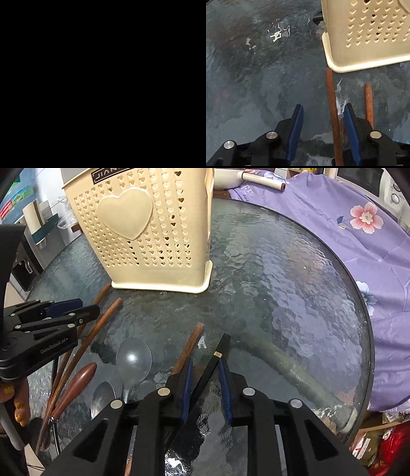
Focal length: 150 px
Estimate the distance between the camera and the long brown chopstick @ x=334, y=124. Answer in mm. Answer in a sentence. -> Along the camera's viewing axis, the long brown chopstick @ x=334, y=124 is 128 millimetres out.
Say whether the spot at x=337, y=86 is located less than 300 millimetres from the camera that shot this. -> Yes.
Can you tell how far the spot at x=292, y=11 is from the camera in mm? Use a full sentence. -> The distance between the camera and the spot at x=292, y=11 comes out to 216 millimetres.
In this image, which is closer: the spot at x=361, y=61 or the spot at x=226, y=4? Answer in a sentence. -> From the camera's viewpoint, the closer of the spot at x=361, y=61 and the spot at x=226, y=4 is the spot at x=361, y=61.
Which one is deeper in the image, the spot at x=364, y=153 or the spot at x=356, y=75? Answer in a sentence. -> As for the spot at x=356, y=75 and the spot at x=364, y=153, the farther away is the spot at x=356, y=75.
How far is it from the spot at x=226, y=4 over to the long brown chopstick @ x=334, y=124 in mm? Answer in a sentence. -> Going straight from the spot at x=226, y=4 to the long brown chopstick @ x=334, y=124 covers 349 millimetres.
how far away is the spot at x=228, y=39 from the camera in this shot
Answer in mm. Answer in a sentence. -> Measured from the camera, the spot at x=228, y=39 is 208 millimetres away.
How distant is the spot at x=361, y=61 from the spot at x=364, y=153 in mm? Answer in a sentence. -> A straight line from the spot at x=364, y=153 to the spot at x=361, y=61 would be 98 millimetres long.
